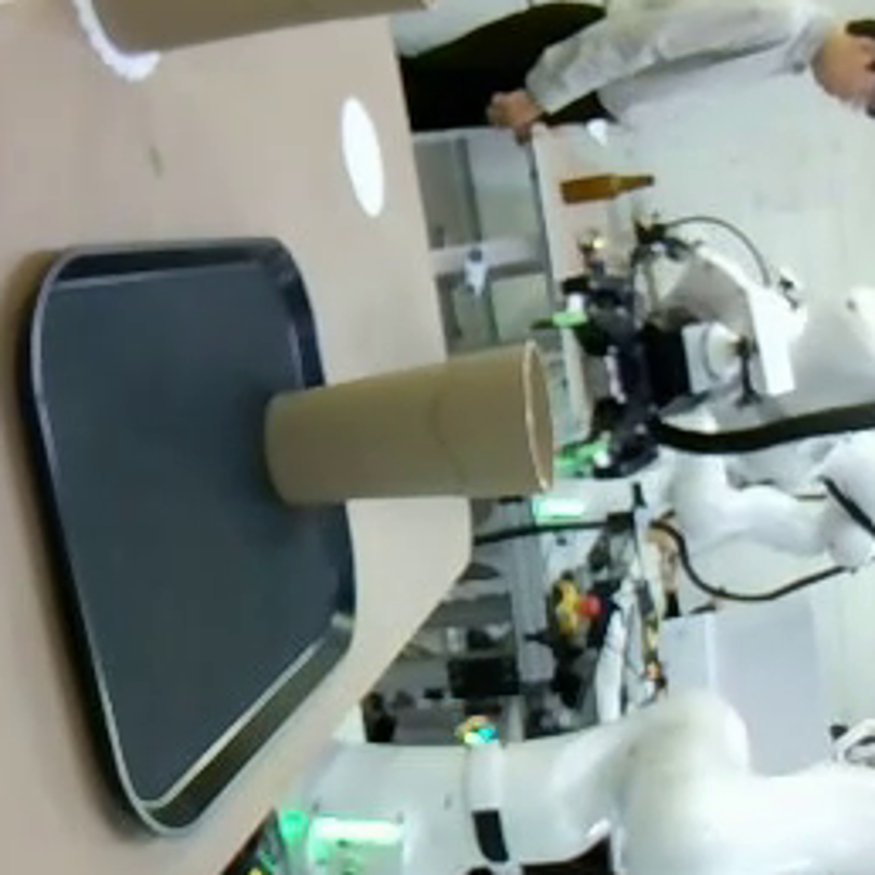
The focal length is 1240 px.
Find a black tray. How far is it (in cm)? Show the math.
Location: (205, 591)
Edge pixels: (148, 246), (237, 767)
Span in pixels = √((237 − 148)² + (767 − 246)²) = 529 px
True span ≈ 26.0 cm
Distance = focal length × true span ÷ span in pixels = 1240 × 26.0 ÷ 529 = 60.9 cm
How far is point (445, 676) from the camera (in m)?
2.753
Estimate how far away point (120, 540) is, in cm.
54.2
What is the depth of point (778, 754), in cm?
243.5
